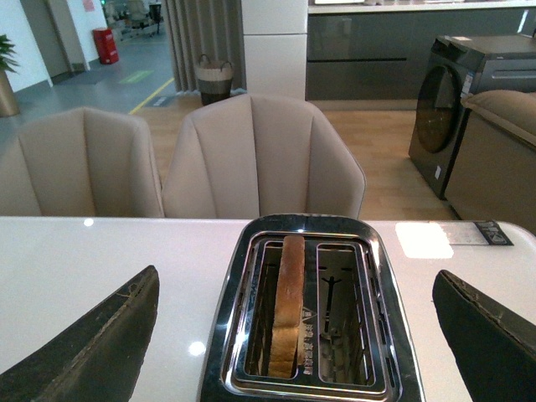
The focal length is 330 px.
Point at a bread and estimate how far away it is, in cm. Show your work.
Pixel: (289, 301)
Opposite edges: (274, 305), (303, 307)
Span in pixels = √((303 − 274)² + (307 − 305)²) = 29 px
Actual span ≈ 2.0 cm
Distance = focal length × actual span / span in pixels = 330 × 2.0 / 29 = 22.8 cm
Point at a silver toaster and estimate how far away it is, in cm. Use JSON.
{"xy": [385, 335], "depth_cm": 25.4}
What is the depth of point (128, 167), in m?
0.800
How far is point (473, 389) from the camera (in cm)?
8.4
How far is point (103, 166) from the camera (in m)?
0.834
